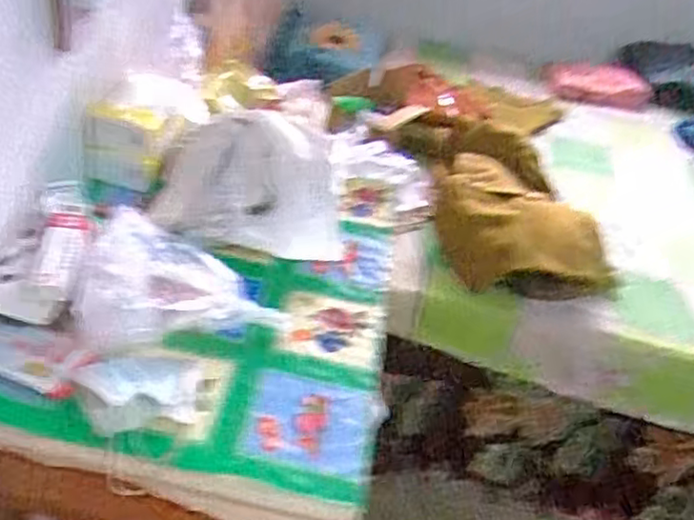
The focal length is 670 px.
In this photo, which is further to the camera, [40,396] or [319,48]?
[319,48]

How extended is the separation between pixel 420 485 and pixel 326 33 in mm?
1187

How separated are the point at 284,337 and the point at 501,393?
0.67 metres

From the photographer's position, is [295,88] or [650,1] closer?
[295,88]

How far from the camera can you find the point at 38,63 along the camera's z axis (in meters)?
0.82

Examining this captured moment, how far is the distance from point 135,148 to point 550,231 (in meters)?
0.77

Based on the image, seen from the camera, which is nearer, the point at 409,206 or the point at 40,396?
the point at 40,396

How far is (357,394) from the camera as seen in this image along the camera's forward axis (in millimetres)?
747

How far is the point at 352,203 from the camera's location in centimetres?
103.6

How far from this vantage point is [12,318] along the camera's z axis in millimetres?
698

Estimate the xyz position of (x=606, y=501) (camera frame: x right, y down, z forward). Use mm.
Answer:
(544, 508, 1444)

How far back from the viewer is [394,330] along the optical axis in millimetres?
1270

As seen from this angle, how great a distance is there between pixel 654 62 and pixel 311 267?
5.008 ft

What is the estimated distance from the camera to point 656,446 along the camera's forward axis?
1352 mm

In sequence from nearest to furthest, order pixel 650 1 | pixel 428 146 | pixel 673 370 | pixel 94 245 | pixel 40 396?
pixel 40 396, pixel 94 245, pixel 673 370, pixel 428 146, pixel 650 1

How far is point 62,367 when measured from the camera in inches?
27.01

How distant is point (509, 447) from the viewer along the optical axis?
141.7 centimetres

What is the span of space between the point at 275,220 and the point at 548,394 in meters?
0.70

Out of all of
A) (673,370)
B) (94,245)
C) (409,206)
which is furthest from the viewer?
(409,206)

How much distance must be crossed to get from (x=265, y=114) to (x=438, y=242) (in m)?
0.45

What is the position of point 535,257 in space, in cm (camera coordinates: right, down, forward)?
(34.6, -0.5, 125.7)

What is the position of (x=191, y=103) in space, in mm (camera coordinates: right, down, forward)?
(-250, -251, 1058)

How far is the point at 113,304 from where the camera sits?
27.27 inches
